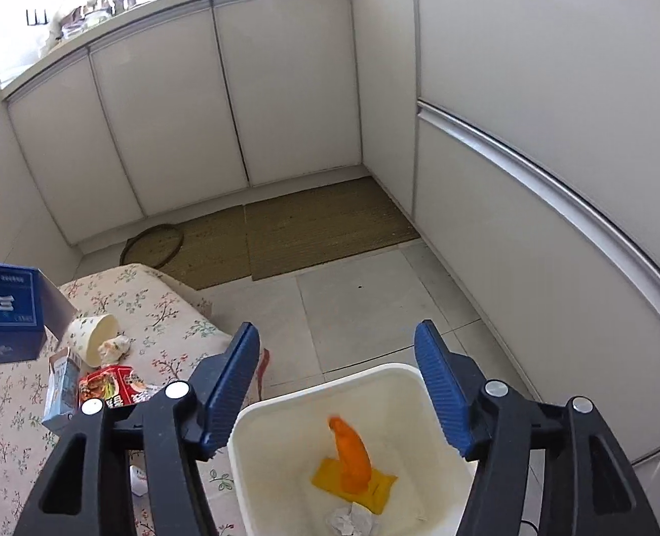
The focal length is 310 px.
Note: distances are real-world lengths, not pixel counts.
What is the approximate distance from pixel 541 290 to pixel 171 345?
0.522 metres

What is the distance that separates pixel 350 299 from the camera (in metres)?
0.736

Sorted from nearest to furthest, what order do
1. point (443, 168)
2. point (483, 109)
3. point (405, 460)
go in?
point (483, 109)
point (405, 460)
point (443, 168)

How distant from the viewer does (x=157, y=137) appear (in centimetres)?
79.2

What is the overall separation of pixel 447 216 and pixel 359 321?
298 mm

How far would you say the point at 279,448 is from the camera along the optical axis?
36.6 centimetres

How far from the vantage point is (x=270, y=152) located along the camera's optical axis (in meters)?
0.943

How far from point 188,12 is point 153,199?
617mm

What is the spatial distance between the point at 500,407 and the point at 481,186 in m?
0.476

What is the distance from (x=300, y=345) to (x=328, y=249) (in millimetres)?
309

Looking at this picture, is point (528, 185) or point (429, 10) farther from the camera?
point (429, 10)

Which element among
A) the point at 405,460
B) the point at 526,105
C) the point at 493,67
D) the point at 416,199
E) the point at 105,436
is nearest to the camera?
the point at 105,436

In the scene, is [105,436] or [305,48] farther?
[305,48]

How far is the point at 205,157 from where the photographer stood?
2.916 feet

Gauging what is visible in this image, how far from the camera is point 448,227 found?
24.11 inches

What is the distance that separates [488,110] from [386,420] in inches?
18.54

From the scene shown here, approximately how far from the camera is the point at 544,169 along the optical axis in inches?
12.22

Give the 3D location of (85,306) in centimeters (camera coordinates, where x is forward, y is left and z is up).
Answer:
(42.0, 42.7, -7.4)

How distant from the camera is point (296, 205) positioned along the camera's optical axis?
1038mm

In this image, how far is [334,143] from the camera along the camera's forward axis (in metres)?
0.976

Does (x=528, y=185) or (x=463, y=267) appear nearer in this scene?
(x=528, y=185)

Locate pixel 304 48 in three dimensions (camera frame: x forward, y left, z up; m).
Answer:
(0.739, 0.077, 0.629)

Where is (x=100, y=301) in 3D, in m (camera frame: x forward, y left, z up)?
(0.430, 0.394, -0.063)
